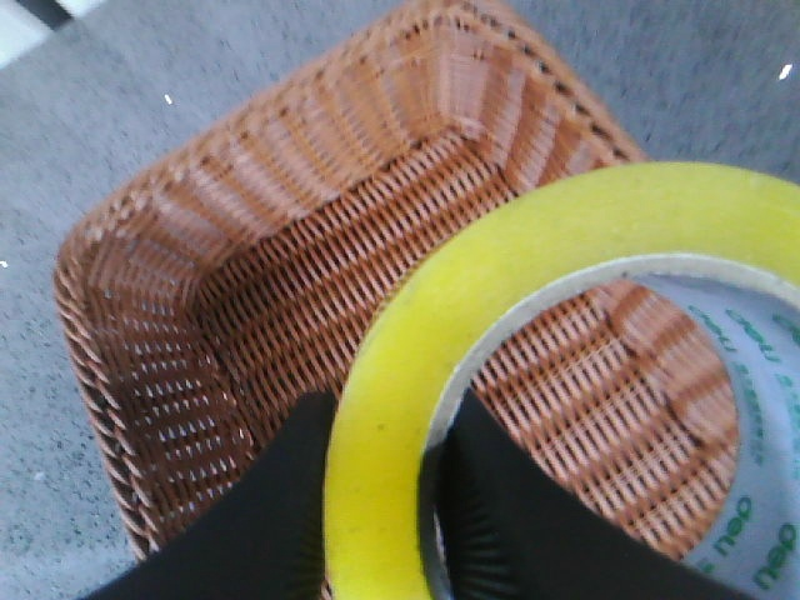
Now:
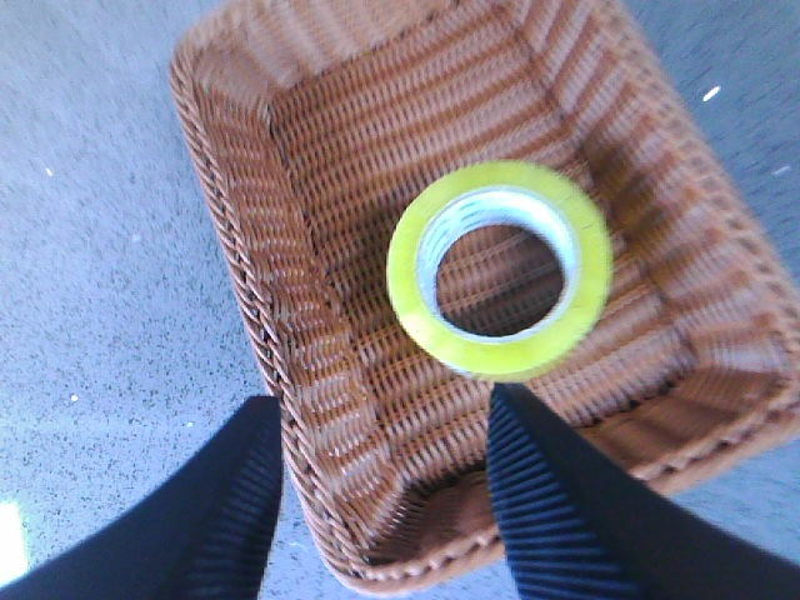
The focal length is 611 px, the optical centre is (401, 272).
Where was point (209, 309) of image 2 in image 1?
hidden
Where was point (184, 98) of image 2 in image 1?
[73, 313]
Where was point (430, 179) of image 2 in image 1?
hidden
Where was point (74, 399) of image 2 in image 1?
out of view
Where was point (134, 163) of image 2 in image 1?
[34, 372]
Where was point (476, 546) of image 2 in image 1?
out of view
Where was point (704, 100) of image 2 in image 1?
hidden
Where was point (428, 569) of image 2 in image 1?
out of view
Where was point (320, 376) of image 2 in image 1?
out of view
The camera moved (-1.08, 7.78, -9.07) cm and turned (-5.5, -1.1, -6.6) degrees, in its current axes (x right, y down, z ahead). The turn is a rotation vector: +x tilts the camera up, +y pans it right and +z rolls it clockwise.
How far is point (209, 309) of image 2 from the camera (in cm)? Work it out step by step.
In image 1: hidden, so can't triangulate
Depth by eye ≈ 40.7 cm
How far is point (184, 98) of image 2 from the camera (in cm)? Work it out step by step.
In image 1: (73, 313)
Lens distortion: small
With the camera's turn undone = (73, 313) rotated by (5.5, 1.1, 6.6) degrees = (88, 217)
Disparity in y = 217 - 98 = 119 px
Pixels from centre = 217 - 272 = -55 px
Depth = (focal length × move down - pixels from centre × move ahead) / disparity = (611 × 7.78 - (-55) × (-9.07)) / 119 = (4753.58 - 498.85) / 119 = 4254.73 / 119 = 35.8 cm
